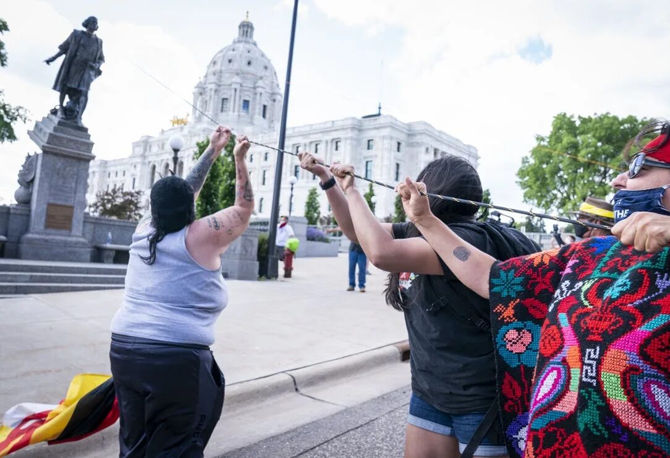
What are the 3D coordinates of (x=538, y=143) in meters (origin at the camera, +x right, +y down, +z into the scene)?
(19.15, -8.05, 45.16)

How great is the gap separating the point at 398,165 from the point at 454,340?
252 ft

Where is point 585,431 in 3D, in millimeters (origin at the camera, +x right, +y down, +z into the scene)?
(650, 525, 1245)

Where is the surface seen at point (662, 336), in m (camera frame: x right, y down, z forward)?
(0.79, 0.26, 1.16)

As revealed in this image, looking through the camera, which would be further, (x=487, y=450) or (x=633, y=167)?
(x=487, y=450)

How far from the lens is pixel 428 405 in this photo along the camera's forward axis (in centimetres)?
211

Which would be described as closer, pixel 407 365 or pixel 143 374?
pixel 143 374

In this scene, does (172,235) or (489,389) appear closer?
(489,389)

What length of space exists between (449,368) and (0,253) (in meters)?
12.8

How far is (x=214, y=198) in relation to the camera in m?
19.2

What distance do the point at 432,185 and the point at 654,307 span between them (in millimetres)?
1136

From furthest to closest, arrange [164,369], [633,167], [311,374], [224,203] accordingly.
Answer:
[224,203]
[311,374]
[164,369]
[633,167]

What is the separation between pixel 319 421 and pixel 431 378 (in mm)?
2374

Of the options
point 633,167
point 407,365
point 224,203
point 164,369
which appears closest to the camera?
point 633,167

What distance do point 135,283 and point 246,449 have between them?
1.75 metres

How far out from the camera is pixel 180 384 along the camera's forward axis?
235 centimetres

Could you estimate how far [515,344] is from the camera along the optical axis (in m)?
1.62

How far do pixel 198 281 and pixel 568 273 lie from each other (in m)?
1.75

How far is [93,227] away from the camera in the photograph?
43.7ft

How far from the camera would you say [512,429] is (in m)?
1.65

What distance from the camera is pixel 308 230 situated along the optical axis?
32969 mm

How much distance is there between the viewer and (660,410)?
1164mm

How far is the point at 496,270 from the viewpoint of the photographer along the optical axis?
1.69 m
